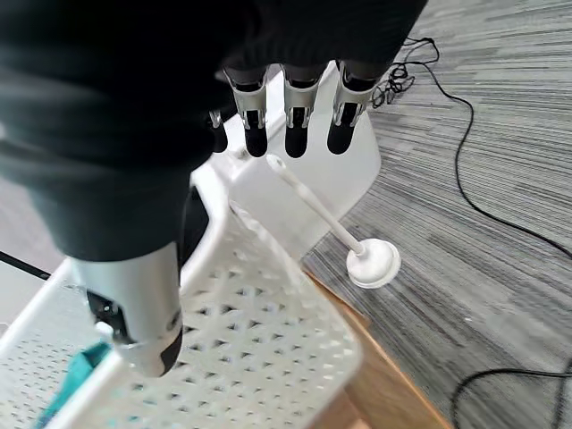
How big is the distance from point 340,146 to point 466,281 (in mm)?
590

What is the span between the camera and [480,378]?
48.6cm

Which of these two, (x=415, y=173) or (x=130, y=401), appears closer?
(x=130, y=401)

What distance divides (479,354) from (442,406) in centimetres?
11.3

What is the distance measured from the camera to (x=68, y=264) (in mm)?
325

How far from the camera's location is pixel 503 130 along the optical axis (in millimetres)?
755

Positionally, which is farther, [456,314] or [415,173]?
[415,173]

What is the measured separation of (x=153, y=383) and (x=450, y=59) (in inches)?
56.32

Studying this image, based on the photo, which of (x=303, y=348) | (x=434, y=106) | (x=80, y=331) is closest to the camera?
(x=303, y=348)

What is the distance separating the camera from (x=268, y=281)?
16.3cm

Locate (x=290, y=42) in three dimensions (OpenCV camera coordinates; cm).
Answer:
(0.4, -4.4, 6.7)

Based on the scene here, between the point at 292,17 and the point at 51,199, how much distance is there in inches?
2.50

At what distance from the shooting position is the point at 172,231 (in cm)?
7.4

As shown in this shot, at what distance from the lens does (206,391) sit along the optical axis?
0.563ft

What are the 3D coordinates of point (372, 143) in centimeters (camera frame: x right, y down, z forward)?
(30.2, -25.5, 85.4)

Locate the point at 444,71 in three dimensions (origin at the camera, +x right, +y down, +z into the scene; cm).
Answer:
(66.1, -60.1, 108.3)

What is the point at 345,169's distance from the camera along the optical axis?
82.0cm

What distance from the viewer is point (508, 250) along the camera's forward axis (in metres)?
0.578

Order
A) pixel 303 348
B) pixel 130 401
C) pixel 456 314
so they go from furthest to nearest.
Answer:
pixel 456 314 > pixel 303 348 > pixel 130 401

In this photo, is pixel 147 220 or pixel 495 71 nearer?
pixel 147 220

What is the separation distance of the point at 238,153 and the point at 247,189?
127 millimetres

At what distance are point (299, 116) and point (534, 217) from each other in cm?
68.0

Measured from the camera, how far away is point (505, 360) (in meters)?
0.477
